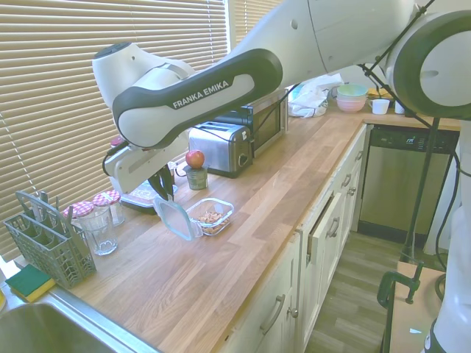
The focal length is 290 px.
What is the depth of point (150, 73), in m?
0.45
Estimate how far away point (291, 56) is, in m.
0.36
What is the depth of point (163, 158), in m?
0.62
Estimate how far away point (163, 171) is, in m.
0.65
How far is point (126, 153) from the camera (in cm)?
55.5
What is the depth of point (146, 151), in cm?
57.5
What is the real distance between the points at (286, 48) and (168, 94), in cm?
16.1
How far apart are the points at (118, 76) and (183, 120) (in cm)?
15.8
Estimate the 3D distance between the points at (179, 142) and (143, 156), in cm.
9.7
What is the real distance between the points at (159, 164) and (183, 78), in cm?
22.0
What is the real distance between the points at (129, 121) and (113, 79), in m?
0.11
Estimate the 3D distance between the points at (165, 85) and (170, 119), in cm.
6.4
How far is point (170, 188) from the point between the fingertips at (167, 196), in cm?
2.9
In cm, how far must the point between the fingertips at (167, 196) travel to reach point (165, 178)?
6.2
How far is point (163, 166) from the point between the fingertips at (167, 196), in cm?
9.3
